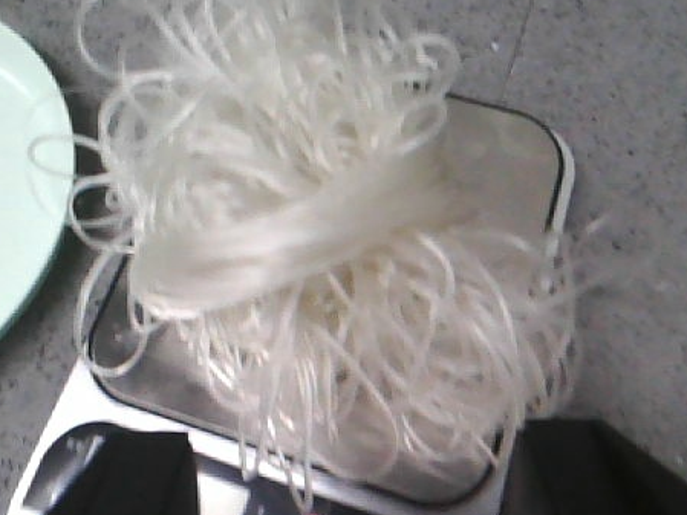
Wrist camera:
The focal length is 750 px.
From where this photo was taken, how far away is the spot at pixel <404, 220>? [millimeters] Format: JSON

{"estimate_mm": 191}

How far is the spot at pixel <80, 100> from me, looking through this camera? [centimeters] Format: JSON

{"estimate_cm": 32.5}

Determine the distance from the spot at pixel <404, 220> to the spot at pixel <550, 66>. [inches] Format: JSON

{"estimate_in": 6.9}

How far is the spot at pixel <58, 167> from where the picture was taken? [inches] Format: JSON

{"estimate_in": 11.4}

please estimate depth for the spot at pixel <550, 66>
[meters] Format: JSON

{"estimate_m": 0.331}

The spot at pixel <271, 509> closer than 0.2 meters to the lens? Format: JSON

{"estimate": false}

